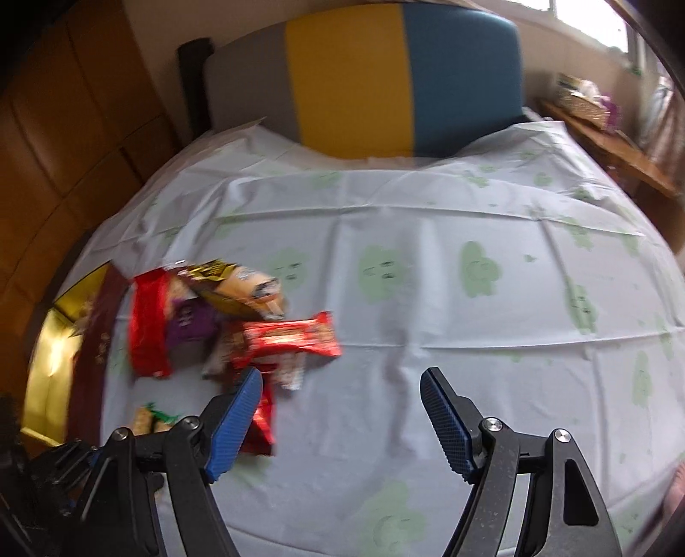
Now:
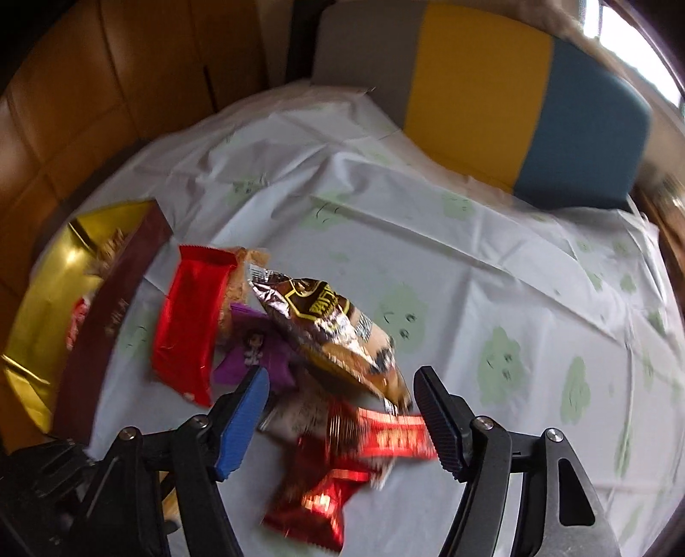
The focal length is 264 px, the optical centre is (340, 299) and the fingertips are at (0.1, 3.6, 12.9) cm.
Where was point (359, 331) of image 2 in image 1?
[241, 277]
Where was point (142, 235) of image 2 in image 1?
[109, 290]
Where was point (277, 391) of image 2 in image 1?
[206, 339]
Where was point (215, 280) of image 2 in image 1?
[157, 288]
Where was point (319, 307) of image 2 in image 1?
[214, 271]
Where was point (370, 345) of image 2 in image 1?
[250, 282]
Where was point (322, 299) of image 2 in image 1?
[215, 267]
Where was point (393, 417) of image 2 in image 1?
[279, 322]
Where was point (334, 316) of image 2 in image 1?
[224, 273]
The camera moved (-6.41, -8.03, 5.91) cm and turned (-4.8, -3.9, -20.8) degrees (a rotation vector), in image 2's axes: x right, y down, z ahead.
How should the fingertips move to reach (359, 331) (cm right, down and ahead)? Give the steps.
In image 1: (241, 277)
Lens distortion: small
Corrected for the turn = (241, 277) rotated by (4.8, 3.9, 20.8) degrees = (277, 225)
Disparity in y = 225 − 331 = -106 px
Pixels from centre = 225 − 299 = -74 px
Depth = (focal length × move down − pixels from centre × move ahead) ÷ disparity = (264 × (-8.03) − (-74) × 5.91) ÷ (-106) = (-2119.92 − (-437.34)) ÷ (-106) = -1682.58 ÷ (-106) = 15.9 cm
Right of the camera = (x − centre x) × depth ÷ focal length = (359 − 340) × 15.9 ÷ 264 = 1.1 cm
Down from the camera = (y − centre y) × depth ÷ focal length = (331 − 299) × 15.9 ÷ 264 = 1.9 cm
Offset = (right, down, depth) − fingertips = (1.1, 1.9, 15.9) − (0.1, 3.6, 12.9) = (1.0, -1.7, 3.0) cm
Between the fingers? no
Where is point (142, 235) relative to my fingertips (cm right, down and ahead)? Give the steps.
In image 1: (109, 290)
Lens distortion: too large to triangulate
Depth ≈ 20.9 cm
Right of the camera ≈ -20.3 cm
Down from the camera ≈ -6.5 cm
Offset = (right, down, depth) − fingertips = (-20.3, -6.5, 20.9) − (0.1, 3.6, 12.9) = (-20.4, -10.1, 8.0) cm
Between the fingers? no
